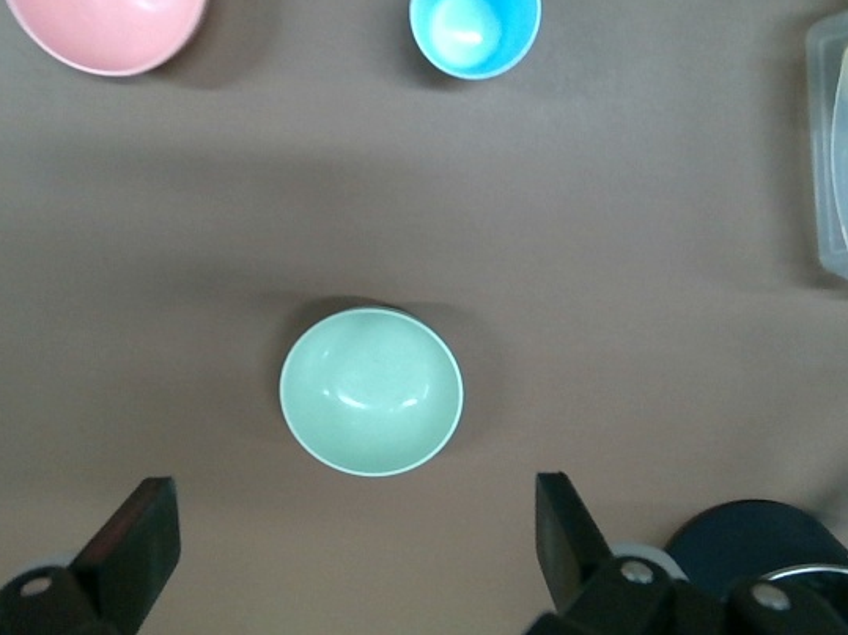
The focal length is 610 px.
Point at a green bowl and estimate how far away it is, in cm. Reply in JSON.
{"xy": [373, 392], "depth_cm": 50.0}
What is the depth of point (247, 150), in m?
0.463
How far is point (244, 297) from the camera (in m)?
0.491
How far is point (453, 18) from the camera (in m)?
0.433
